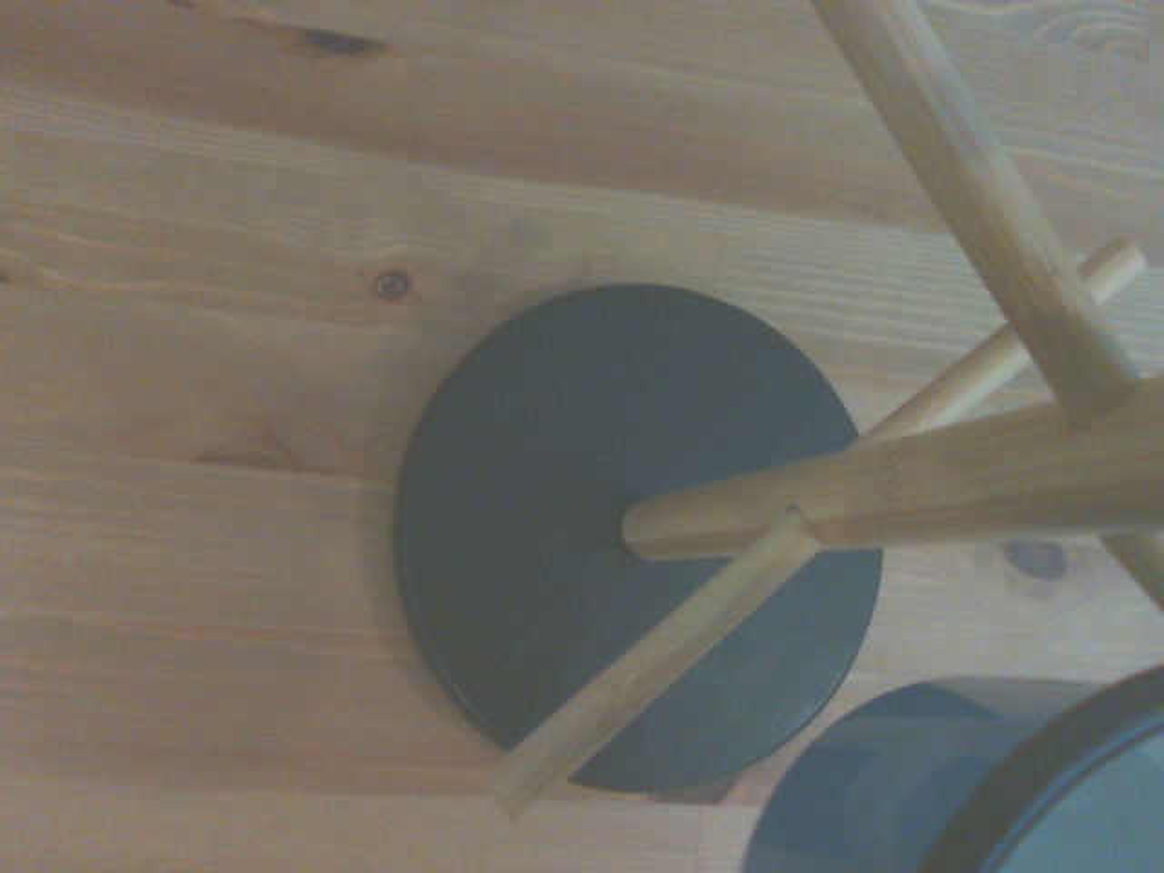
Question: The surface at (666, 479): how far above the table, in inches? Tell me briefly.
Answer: Its height is 0.7 inches.

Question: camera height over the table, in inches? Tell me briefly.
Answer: It's 13.3 inches up.

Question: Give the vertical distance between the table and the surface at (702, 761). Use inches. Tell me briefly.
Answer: Its height is 0.6 inches.

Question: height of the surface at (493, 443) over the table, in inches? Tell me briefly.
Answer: Its height is 0.7 inches.

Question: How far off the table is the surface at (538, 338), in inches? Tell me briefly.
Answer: Its height is 0.6 inches.

